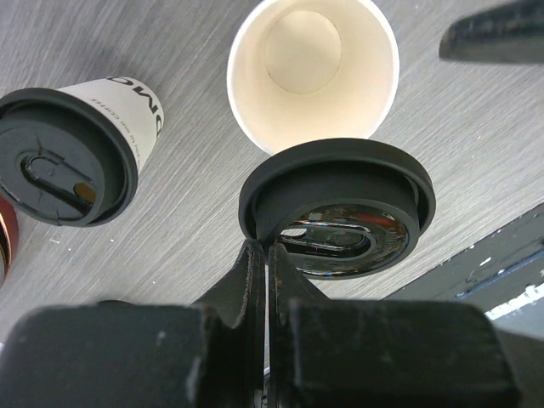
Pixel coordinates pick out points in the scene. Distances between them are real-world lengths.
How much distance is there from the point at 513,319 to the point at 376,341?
1.655ft

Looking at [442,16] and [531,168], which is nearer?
[442,16]

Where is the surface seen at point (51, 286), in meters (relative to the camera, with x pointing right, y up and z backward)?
(-0.279, -0.102, -0.416)

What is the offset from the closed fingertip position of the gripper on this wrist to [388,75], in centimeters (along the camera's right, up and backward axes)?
(6.4, 8.7, -2.5)

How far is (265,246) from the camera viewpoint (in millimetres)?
139

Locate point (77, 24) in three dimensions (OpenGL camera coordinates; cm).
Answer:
(-15.2, 14.1, -25.7)

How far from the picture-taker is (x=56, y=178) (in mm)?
196

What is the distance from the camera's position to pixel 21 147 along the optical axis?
18.2 centimetres

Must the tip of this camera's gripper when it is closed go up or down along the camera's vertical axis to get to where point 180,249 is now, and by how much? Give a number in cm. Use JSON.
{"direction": "down", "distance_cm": 3.1}

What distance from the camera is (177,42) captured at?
0.26 meters

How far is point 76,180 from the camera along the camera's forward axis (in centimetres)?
19.6

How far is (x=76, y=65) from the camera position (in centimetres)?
27.3

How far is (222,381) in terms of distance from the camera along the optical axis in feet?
0.14

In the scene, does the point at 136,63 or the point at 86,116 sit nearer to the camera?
the point at 86,116

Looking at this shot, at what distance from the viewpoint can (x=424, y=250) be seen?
366 millimetres

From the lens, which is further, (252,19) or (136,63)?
(136,63)

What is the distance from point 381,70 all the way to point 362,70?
4.1 centimetres

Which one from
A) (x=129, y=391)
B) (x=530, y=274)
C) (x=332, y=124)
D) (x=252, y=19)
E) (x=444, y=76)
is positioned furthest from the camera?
(x=530, y=274)

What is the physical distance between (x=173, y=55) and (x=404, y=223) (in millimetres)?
228

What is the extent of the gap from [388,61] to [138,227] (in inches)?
11.65

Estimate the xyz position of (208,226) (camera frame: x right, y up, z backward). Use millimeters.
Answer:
(-69, -22, -359)

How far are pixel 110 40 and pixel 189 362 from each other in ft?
0.98

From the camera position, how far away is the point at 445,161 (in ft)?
1.02

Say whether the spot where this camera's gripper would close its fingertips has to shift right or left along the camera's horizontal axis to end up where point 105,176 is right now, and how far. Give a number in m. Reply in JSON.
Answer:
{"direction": "left", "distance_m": 0.092}

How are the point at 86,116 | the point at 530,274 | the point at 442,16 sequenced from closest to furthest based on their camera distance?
the point at 86,116 → the point at 442,16 → the point at 530,274

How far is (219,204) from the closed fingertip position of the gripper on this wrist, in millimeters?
201

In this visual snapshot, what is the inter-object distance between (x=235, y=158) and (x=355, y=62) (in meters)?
0.14
